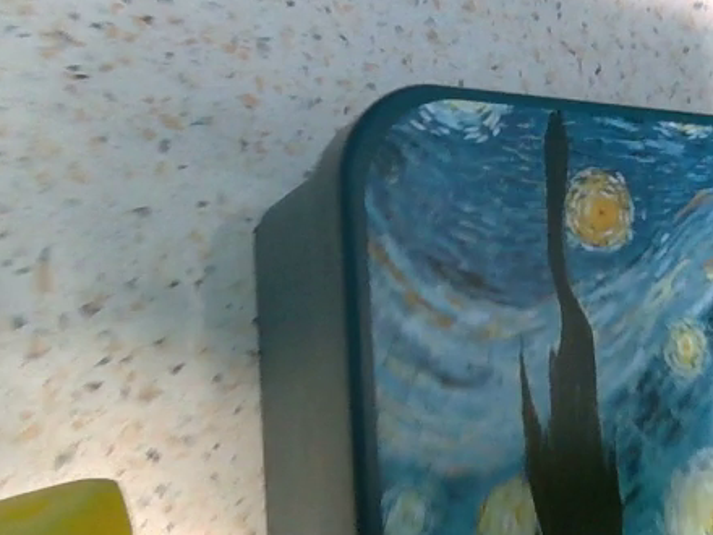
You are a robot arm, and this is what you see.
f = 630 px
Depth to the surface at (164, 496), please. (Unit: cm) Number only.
14.0
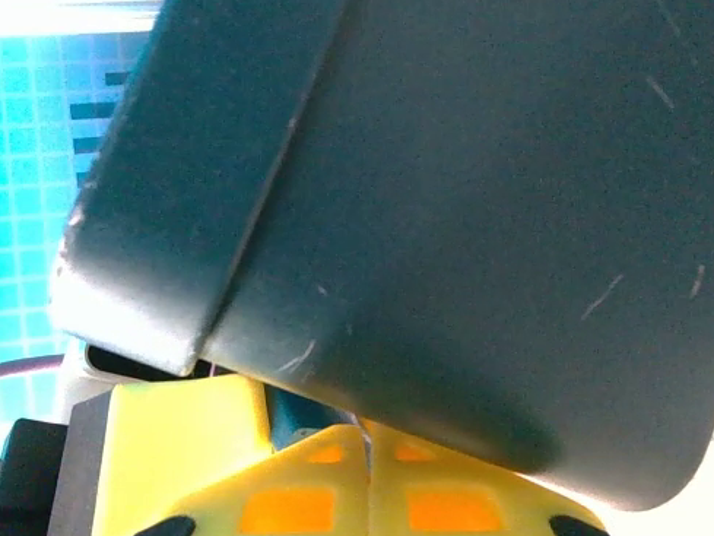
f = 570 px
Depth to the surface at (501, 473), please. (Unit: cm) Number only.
7.3
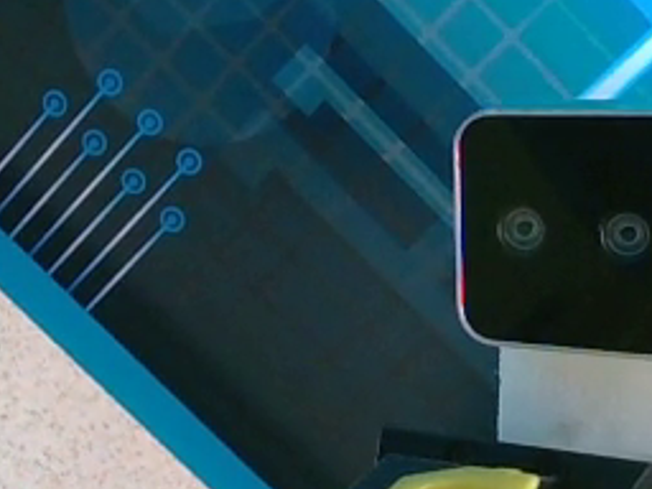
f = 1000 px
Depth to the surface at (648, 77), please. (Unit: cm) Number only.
59.8
